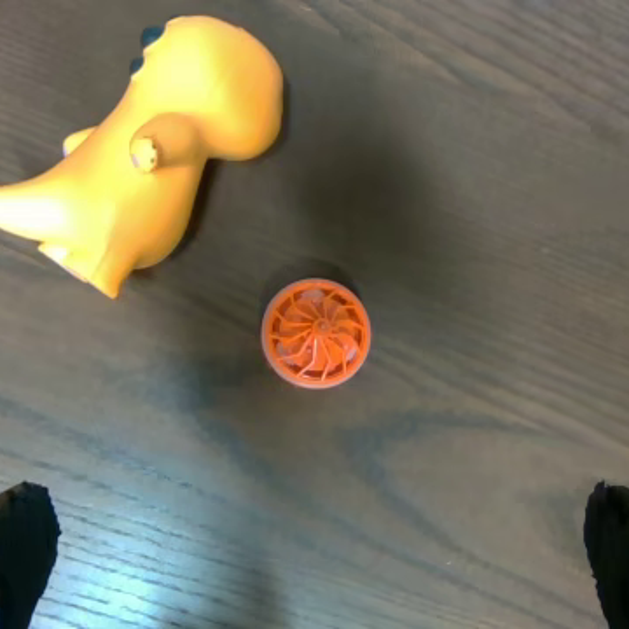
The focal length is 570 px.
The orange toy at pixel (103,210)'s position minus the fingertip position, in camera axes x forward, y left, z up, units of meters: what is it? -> [0.129, 0.083, 0.075]
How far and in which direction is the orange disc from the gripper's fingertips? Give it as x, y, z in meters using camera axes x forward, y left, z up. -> [0.166, -0.001, 0.026]
